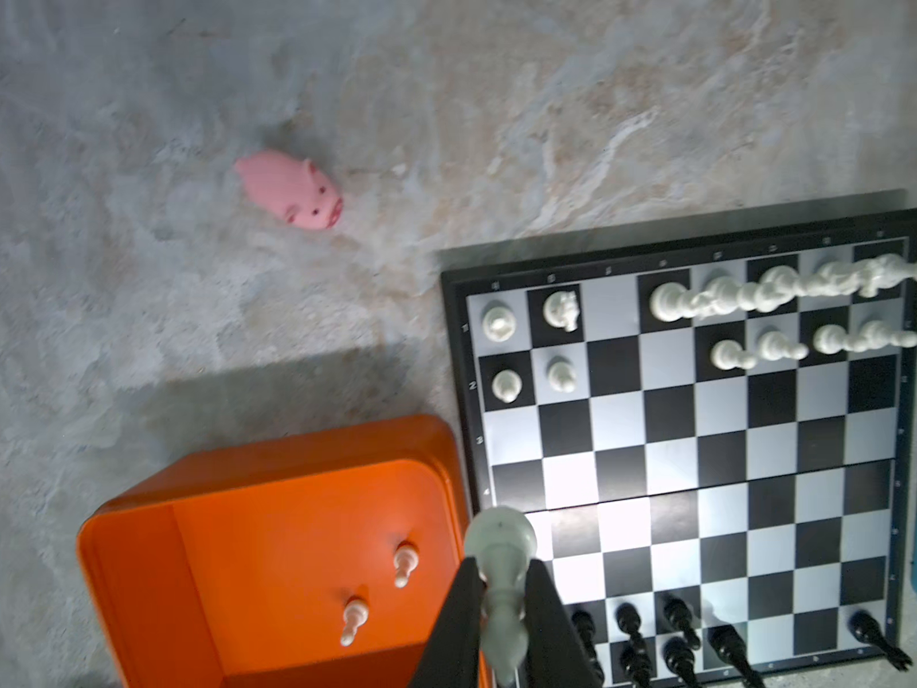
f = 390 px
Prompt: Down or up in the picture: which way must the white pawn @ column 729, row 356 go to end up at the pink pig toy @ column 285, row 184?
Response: Up

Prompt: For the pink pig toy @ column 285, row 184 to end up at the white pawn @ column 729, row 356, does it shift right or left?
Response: Right

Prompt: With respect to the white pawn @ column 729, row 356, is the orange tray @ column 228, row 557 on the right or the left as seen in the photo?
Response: Left

